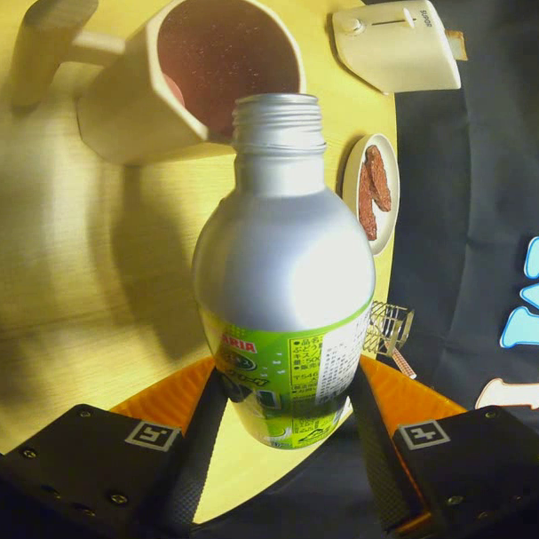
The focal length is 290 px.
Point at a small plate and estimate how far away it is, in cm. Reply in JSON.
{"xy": [350, 185], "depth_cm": 40.3}
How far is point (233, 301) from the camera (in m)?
0.079
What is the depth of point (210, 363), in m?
0.131
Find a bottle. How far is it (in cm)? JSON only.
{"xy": [283, 269], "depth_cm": 7.6}
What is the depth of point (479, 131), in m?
0.522
